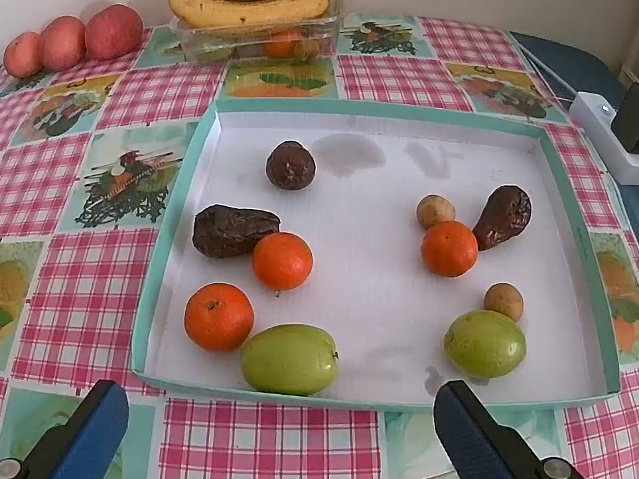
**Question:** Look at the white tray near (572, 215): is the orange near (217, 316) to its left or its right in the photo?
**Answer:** left

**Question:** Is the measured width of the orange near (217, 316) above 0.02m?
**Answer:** Yes

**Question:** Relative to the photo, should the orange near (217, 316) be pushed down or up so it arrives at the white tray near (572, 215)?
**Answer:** up

